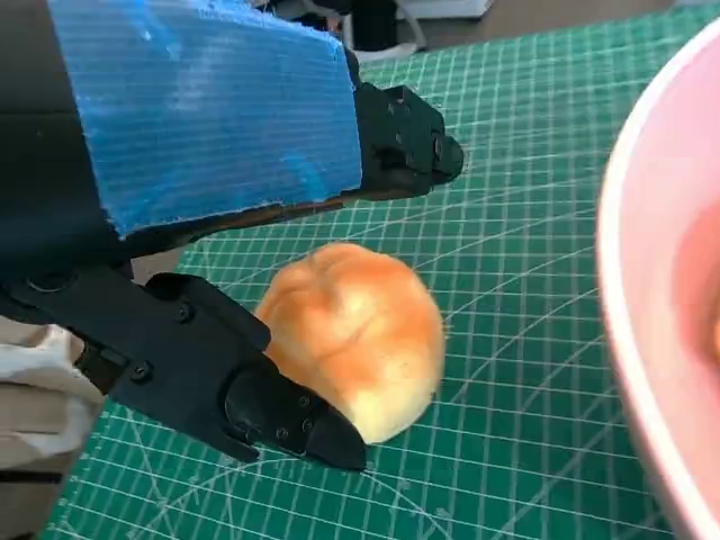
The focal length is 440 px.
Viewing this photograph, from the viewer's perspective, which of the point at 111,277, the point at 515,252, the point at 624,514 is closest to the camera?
the point at 111,277

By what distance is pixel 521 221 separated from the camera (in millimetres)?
203

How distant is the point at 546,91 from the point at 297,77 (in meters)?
0.218

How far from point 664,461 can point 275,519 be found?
147 millimetres

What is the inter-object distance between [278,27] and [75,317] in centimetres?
5.6

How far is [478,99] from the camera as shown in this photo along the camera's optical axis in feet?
0.848

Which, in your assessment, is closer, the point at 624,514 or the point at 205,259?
the point at 624,514

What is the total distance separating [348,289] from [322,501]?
0.081 metres

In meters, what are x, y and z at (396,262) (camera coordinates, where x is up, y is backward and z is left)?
(0.004, -0.163, -0.014)

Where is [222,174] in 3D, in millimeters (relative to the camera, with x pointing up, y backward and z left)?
(14, -65, 20)

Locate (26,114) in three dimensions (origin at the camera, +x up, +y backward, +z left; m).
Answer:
(0.018, -0.049, 0.037)

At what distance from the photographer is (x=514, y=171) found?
8.68 inches

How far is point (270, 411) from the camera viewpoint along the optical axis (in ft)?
0.307

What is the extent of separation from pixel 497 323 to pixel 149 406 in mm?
139

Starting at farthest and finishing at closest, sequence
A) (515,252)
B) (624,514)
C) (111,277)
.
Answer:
(515,252), (624,514), (111,277)

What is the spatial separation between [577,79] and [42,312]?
0.882ft

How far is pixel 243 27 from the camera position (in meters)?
0.064

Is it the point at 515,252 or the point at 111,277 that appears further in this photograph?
the point at 515,252

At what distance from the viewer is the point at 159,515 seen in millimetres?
181

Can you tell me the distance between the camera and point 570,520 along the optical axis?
13.7cm

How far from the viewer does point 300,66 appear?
0.073 meters

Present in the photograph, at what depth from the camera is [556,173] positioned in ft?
0.694
